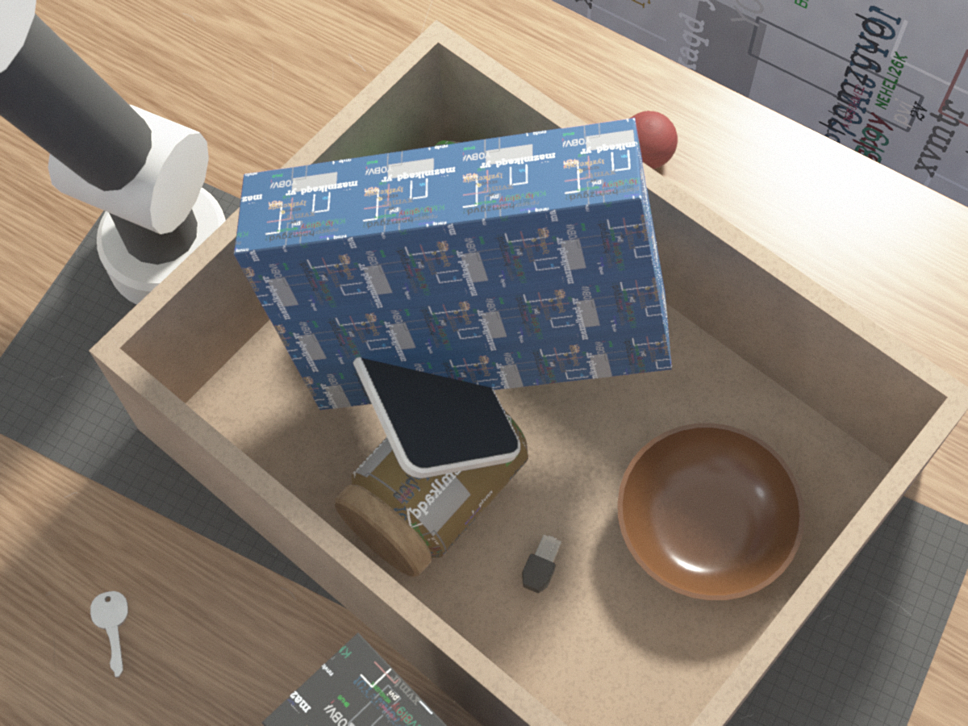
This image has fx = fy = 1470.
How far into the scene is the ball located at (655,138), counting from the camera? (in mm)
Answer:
985 millimetres.
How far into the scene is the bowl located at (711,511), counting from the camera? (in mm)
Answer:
907 millimetres.
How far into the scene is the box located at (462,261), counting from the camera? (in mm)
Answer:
765 millimetres.
